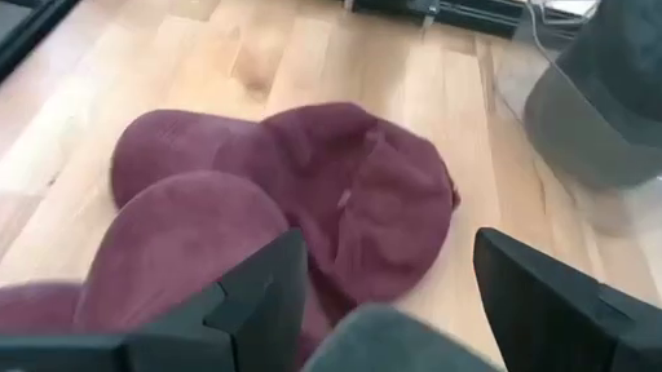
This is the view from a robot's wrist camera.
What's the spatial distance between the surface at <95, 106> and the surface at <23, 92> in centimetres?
6.4 cm
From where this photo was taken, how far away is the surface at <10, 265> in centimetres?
29.2 cm
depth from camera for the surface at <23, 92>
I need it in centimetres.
39.1 cm
